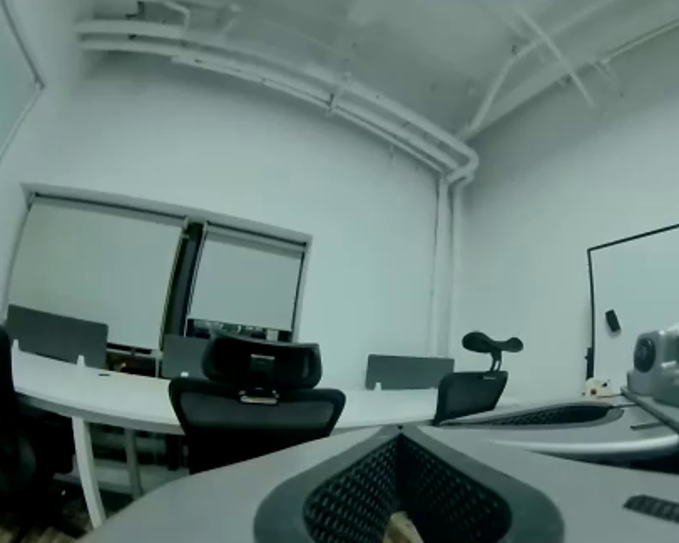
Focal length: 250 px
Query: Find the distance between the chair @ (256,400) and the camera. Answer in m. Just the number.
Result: 0.61
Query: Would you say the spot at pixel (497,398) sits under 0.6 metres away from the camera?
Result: no
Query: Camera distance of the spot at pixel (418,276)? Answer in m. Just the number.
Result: 2.00
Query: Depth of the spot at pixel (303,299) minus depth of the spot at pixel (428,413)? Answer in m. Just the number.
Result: 0.57
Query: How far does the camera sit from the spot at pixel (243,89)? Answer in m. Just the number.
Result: 1.82
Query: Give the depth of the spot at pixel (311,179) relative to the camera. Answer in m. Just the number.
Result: 1.86
